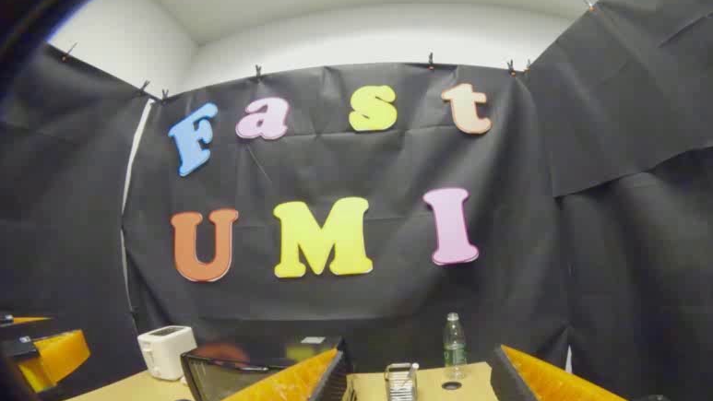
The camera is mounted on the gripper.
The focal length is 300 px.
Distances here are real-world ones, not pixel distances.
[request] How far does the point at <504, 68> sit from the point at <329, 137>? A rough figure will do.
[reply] ~943 mm
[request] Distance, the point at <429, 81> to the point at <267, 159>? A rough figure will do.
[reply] ~796 mm
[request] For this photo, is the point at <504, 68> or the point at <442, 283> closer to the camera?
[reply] the point at <442, 283>
